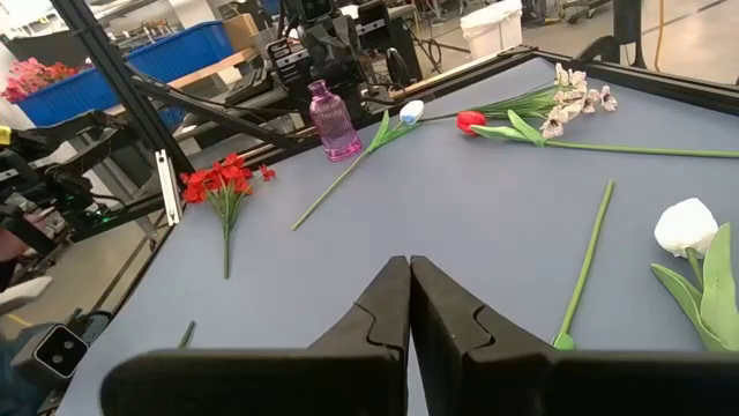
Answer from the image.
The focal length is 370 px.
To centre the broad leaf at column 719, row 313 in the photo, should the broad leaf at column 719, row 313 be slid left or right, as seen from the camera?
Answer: left
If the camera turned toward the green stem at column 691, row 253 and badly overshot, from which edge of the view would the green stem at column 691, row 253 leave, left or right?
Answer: left
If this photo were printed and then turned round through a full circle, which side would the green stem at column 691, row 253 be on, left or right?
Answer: right
